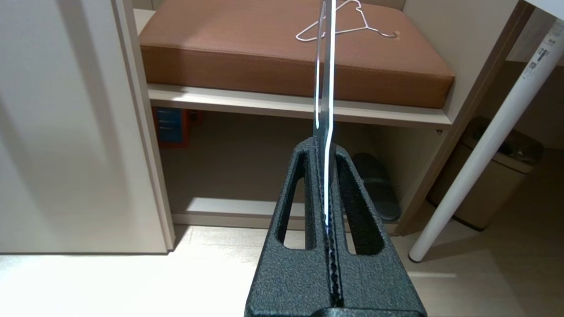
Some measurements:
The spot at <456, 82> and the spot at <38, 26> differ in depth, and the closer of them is the spot at <38, 26>.
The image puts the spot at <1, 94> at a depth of fifty-six centimetres.
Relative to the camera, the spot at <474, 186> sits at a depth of one hundred two centimetres.
